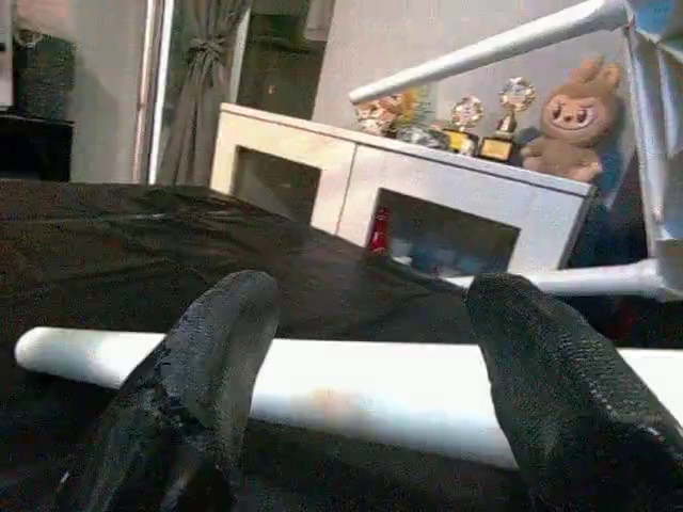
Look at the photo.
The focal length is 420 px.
Input: What's the depth to the spot at pixel (153, 430), in cm? Return JSON.
Output: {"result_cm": 5.7}
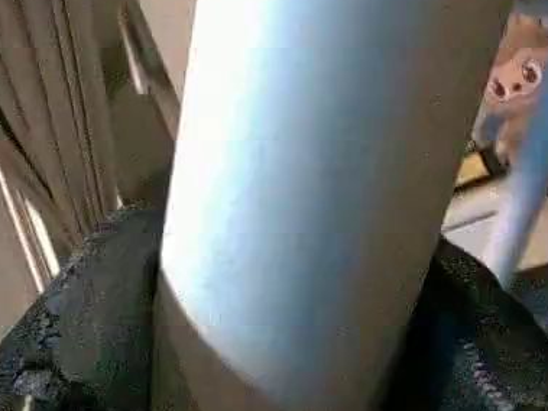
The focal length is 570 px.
Input: What's the depth to the leg at (321, 129), in cm? Return JSON.
Output: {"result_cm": 6.7}
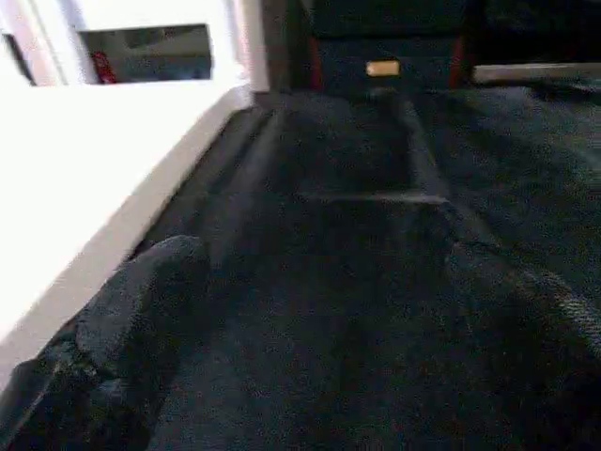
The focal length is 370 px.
Input: What's the depth to the spot at pixel (61, 405), in cm? Return JSON.
Output: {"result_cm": 5.6}
